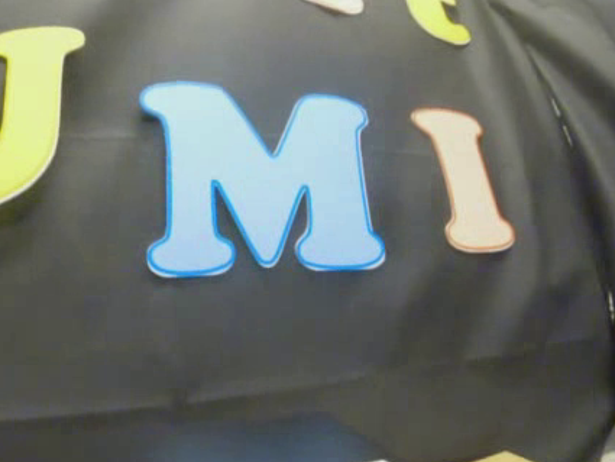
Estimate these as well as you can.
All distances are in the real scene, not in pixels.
- dist pixel (404, 377) to pixel (484, 96): 76.3 cm
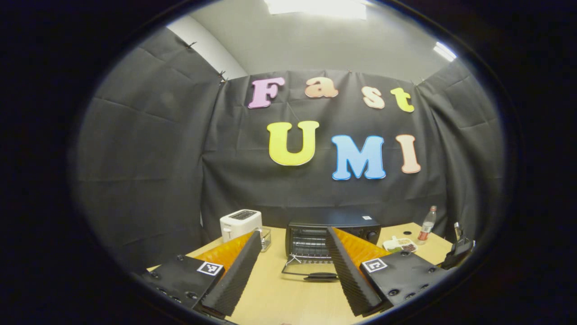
- dist the toaster oven located at (311, 235) to pixel (334, 79): 136.5 cm
